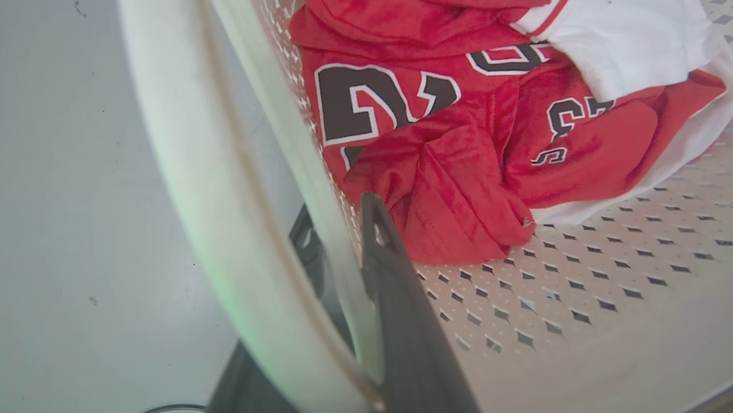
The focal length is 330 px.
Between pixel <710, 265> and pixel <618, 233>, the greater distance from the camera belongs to pixel <618, 233>.
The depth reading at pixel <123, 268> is 270 mm.
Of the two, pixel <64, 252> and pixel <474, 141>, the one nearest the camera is pixel <474, 141>.
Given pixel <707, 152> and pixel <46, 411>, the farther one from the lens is pixel <46, 411>.
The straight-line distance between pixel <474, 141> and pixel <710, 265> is 121 mm.
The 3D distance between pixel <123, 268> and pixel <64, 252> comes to 49 mm.
